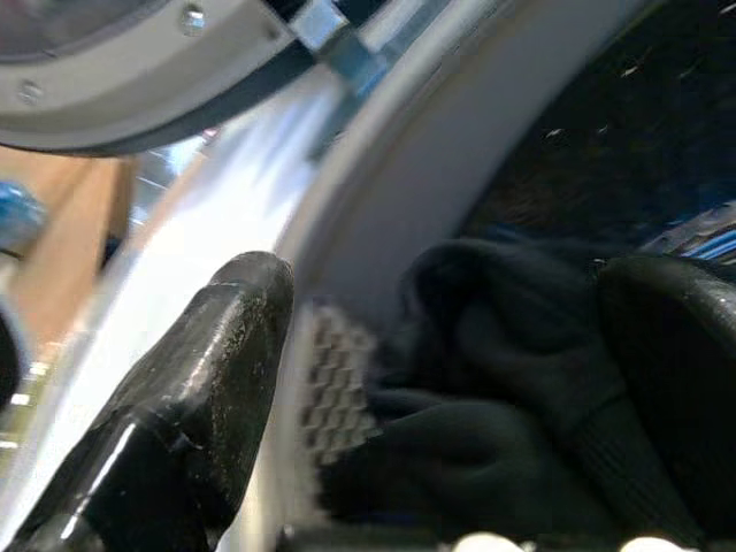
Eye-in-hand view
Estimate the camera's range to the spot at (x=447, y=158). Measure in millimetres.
189
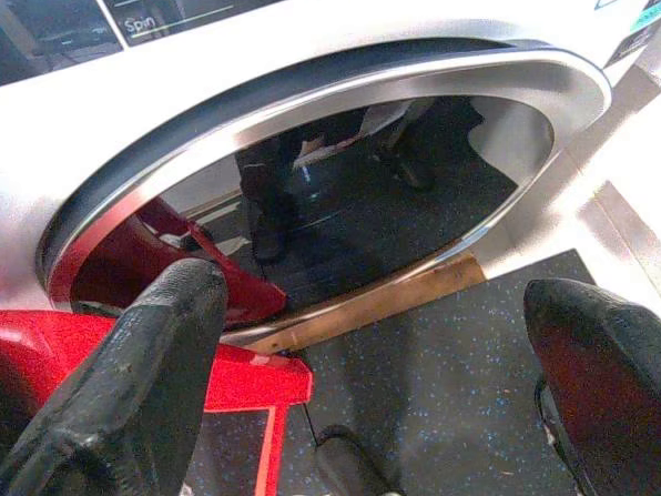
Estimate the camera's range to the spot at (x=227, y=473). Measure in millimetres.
625
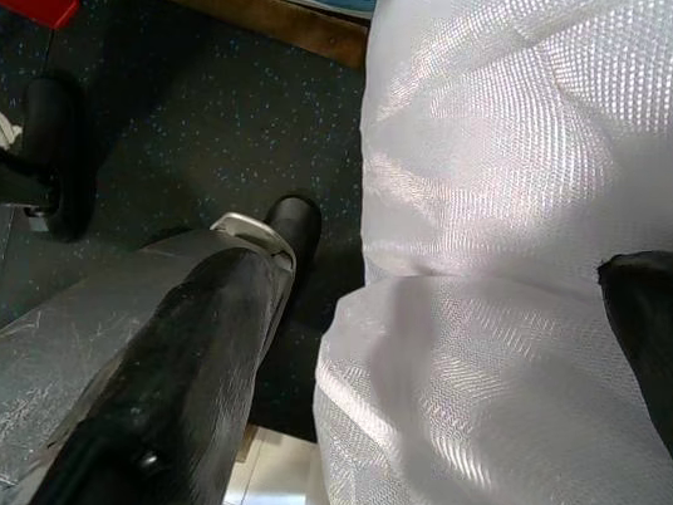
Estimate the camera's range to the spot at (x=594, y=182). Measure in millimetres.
102
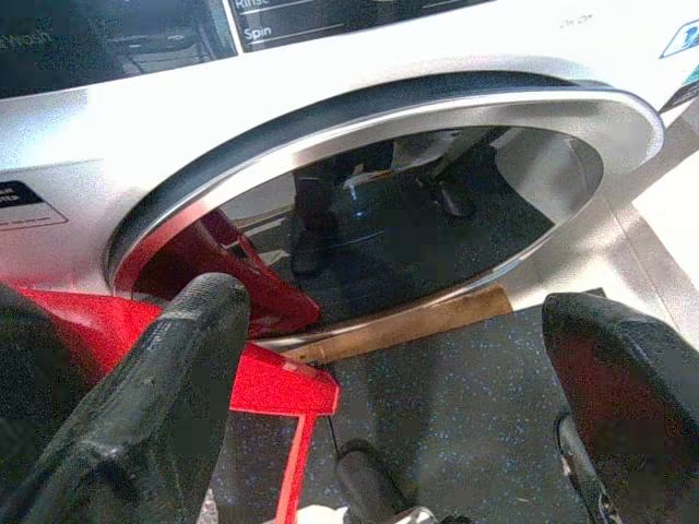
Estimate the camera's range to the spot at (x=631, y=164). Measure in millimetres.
337
